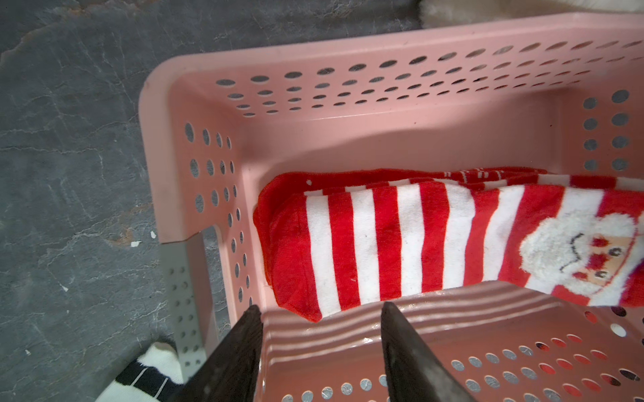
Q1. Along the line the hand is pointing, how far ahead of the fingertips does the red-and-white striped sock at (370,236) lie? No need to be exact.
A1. 0.05 meters

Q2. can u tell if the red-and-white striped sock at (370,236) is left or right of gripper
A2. right

